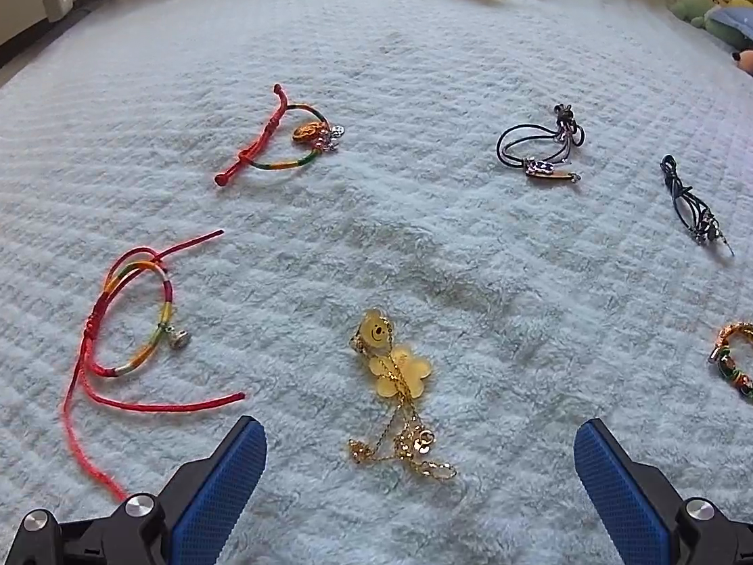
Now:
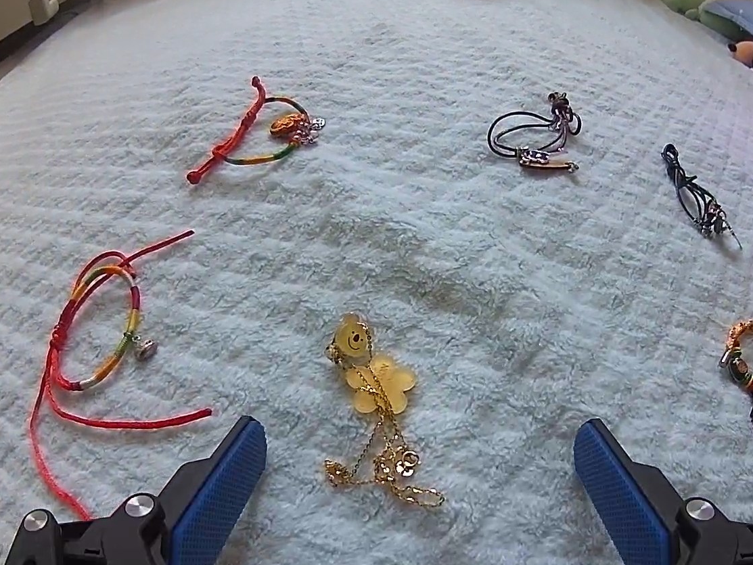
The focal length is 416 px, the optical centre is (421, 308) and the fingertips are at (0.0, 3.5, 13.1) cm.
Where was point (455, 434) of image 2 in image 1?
[466, 416]
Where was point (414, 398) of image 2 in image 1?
[429, 384]
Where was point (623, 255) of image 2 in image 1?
[620, 260]
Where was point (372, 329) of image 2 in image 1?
[392, 323]
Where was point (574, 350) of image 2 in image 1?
[572, 345]
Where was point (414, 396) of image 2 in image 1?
[429, 383]
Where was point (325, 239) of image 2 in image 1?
[347, 241]
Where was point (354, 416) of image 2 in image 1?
[376, 400]
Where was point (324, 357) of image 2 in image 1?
[348, 348]
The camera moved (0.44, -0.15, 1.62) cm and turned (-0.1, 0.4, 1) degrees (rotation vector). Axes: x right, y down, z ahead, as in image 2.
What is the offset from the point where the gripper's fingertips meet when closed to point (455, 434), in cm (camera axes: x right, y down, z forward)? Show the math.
Same point in image 1: (466, 416)
Lens distortion: small
Corrected for the turn = (466, 416) rotated by (0.1, -0.4, -1) degrees = (465, 414)
Disparity in y = 414 − 434 = -20 px
Pixels from centre = 414 − 308 = 106 px
Depth = (focal length × move down − pixels from centre × move ahead) / disparity = (416 × (-0.15) − 106 × 1.62) / (-20) = (-62.4 − 171.72) / (-20) = -234.12 / (-20) = 11.7 cm
Right of the camera ≈ 1.0 cm
Down from the camera ≈ 3.7 cm
From the fingertips = (right, down, depth) − fingertips = (1.0, 3.7, 11.7) − (0.0, 3.5, 13.1) = (1.0, 0.2, -1.4) cm
Would the fingertips close on that exact spot? yes
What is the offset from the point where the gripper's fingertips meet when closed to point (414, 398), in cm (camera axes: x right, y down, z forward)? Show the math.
Same point in image 1: (429, 384)
Lens distortion: small
Corrected for the turn = (429, 384) rotated by (0.1, -0.4, -1) degrees = (427, 383)
Disparity in y = 383 − 398 = -15 px
Pixels from centre = 383 − 308 = 75 px
Depth = (focal length × move down − pixels from centre × move ahead) / disparity = (416 × (-0.15) − 75 × 1.62) / (-15) = (-62.4 − 121.5) / (-15) = -183.9 / (-15) = 12.3 cm
Right of the camera = (x − centre x) × depth / focal length = (414 − 421) × 12.3 / 416 = -0.2 cm
Down from the camera = (y − centre y) × depth / focal length = (398 − 308) × 12.3 / 416 = 2.7 cm
From the fingertips = (right, down, depth) − fingertips = (-0.2, 2.7, 12.3) − (0.0, 3.5, 13.1) = (-0.2, -0.8, -0.8) cm
Would the fingertips close on that exact spot? yes
